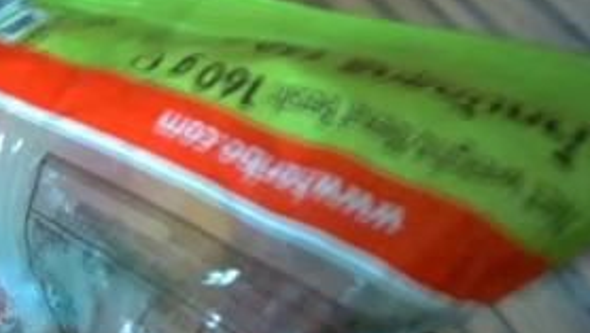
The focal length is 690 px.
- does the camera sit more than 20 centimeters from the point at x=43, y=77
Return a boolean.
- false
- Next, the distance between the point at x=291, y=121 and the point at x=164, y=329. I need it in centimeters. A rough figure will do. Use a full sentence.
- The vector from the point at x=291, y=121 to the point at x=164, y=329 has a length of 3 centimeters.
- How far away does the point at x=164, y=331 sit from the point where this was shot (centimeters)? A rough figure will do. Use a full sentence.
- In camera coordinates, the point at x=164, y=331 has a depth of 8 centimeters.
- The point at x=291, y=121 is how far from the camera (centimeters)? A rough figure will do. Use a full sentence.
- Measured from the camera, the point at x=291, y=121 is 8 centimeters away.
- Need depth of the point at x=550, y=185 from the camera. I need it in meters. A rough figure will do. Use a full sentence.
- The depth of the point at x=550, y=185 is 0.08 meters.
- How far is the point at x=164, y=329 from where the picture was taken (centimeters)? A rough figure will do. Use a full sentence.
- The camera is separated from the point at x=164, y=329 by 8 centimeters.
